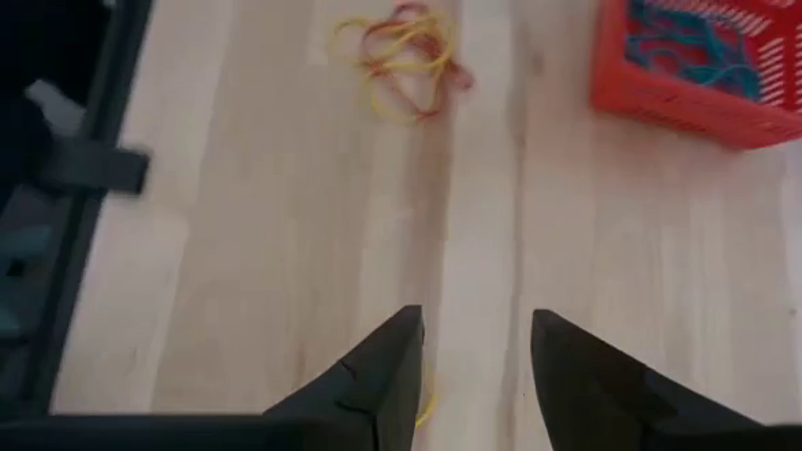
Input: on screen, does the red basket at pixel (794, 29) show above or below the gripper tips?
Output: above
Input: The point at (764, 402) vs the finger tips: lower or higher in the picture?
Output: lower
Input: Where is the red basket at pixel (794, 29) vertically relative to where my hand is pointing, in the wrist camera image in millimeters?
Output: up by 90 mm
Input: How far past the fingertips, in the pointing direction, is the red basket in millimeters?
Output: 235 mm
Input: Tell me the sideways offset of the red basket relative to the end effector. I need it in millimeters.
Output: right by 230 mm
